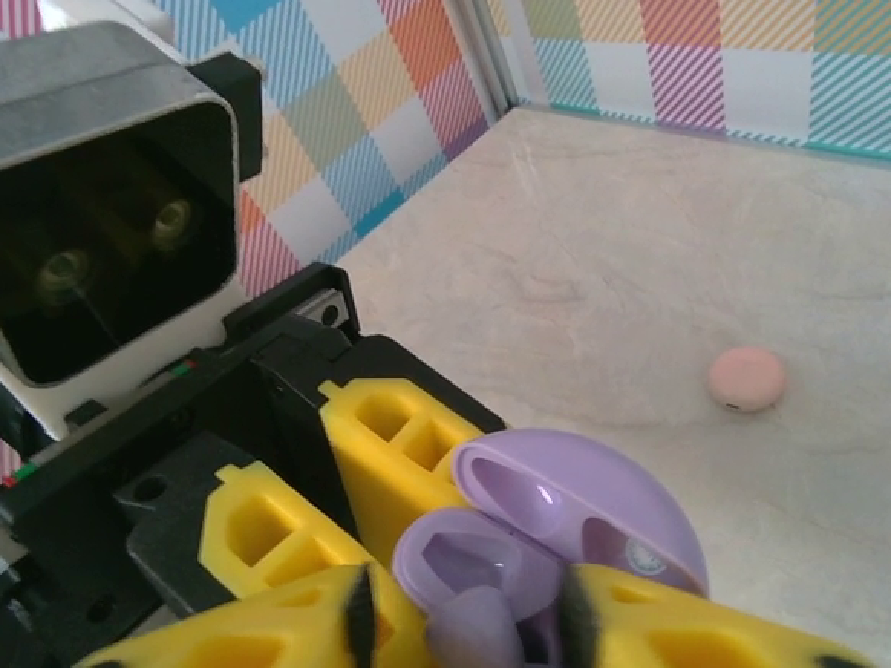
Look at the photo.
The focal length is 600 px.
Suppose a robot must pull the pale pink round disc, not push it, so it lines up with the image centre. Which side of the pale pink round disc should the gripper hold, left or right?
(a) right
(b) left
b
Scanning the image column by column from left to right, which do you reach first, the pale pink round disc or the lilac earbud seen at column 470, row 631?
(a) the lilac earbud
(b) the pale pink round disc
a
